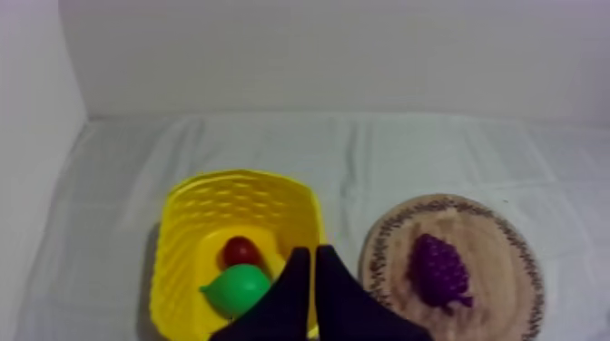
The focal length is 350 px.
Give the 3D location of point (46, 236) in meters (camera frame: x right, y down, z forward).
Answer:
(-0.441, 0.107, 0.474)

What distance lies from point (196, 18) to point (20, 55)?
1.072 ft

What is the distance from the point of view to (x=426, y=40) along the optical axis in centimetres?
65.6

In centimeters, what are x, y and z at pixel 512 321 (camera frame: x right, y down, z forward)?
(30.5, 21.8, 41.6)

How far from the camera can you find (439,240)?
1.678ft

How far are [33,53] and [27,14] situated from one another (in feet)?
0.229

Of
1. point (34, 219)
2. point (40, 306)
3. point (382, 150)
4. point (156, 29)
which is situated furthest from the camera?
point (382, 150)

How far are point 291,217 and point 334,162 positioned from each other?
0.195m

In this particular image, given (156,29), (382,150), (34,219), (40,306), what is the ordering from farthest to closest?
(382,150), (156,29), (34,219), (40,306)

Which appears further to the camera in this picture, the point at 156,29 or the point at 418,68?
the point at 418,68

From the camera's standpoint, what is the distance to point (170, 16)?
0.569 m

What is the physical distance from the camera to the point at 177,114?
0.711 m

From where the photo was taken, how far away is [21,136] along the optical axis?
425mm

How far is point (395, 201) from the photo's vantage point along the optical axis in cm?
59.6

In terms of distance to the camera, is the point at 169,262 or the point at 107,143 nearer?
the point at 169,262

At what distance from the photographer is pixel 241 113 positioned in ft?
2.387

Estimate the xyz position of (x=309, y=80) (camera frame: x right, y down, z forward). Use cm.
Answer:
(1.1, -19.2, 70.8)

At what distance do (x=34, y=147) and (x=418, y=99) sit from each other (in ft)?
2.595

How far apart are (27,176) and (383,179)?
631mm

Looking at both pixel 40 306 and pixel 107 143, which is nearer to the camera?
pixel 40 306

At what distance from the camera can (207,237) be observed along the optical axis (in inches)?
19.62

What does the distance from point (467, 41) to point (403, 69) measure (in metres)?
0.159

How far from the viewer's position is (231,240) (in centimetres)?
46.2
